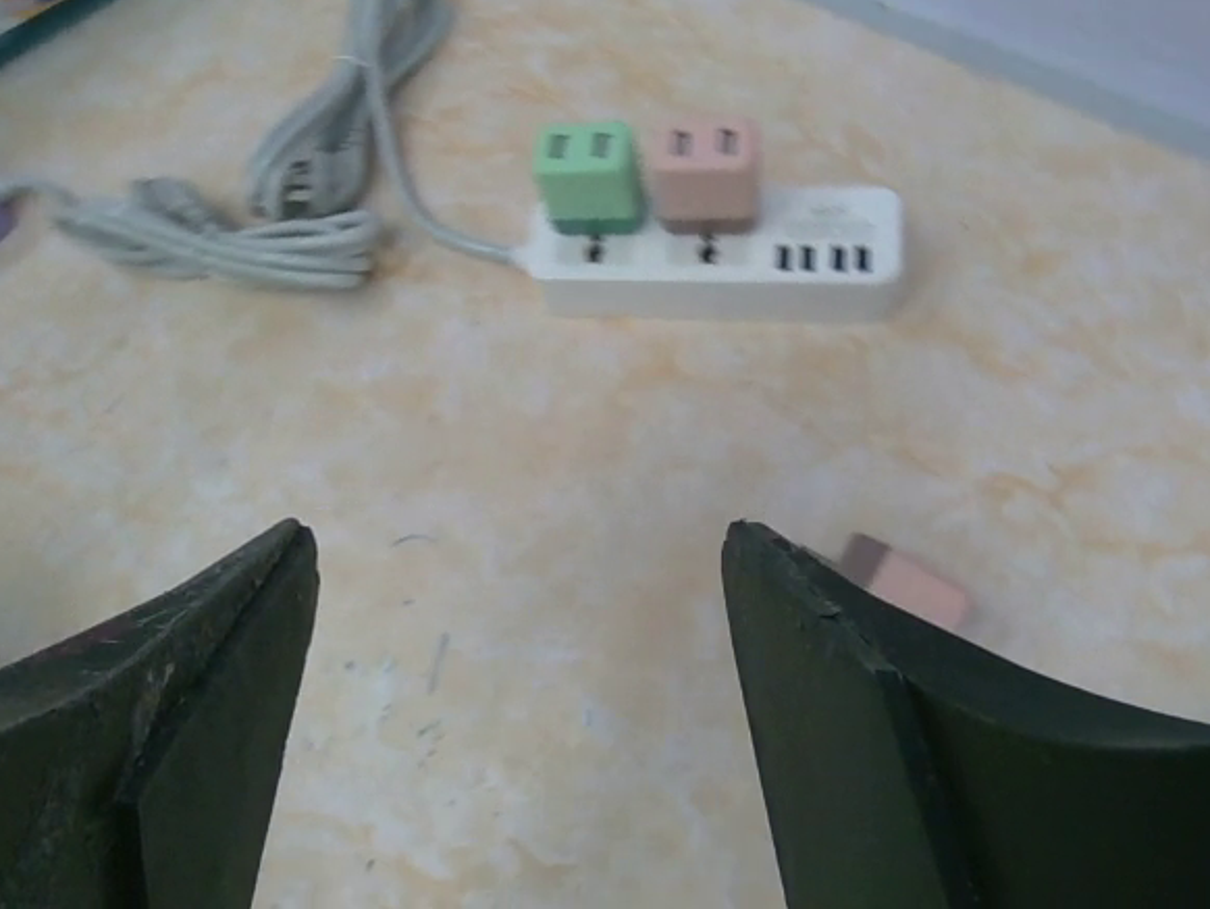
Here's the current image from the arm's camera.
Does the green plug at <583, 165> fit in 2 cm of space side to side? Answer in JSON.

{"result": false}

